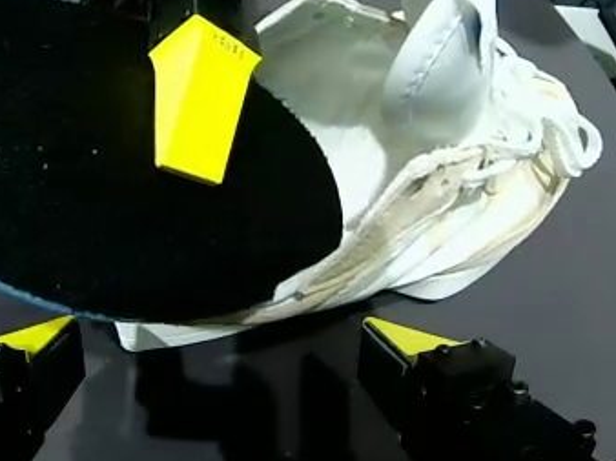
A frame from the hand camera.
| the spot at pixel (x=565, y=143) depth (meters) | 0.138 |
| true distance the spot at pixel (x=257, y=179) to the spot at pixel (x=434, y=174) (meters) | 0.052 |
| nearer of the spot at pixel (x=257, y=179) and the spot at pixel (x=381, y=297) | spot at pixel (x=257, y=179) |
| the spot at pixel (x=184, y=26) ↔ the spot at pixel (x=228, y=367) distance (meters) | 0.148 |
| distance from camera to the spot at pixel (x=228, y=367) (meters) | 0.173 |
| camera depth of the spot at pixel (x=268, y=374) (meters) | 0.174 |
